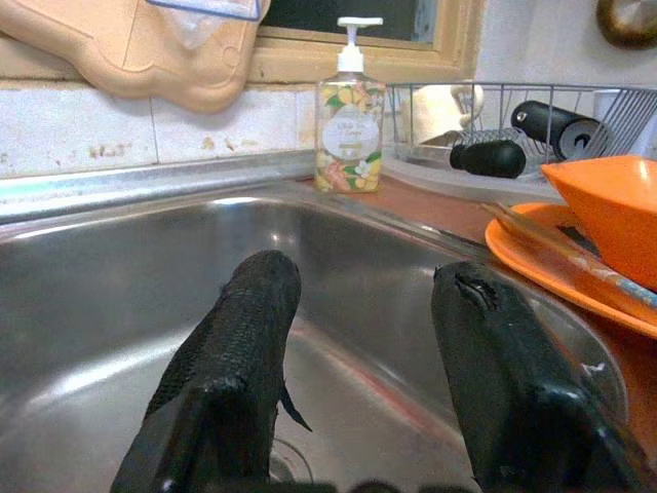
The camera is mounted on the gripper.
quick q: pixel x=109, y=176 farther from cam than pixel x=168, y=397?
yep

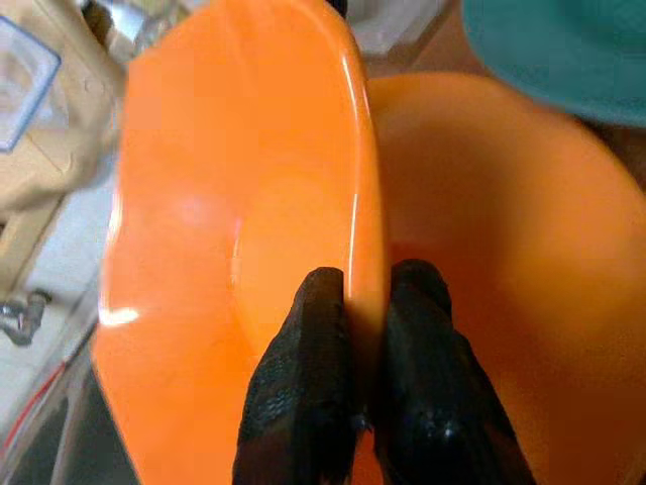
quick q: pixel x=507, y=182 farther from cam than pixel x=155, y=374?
nope

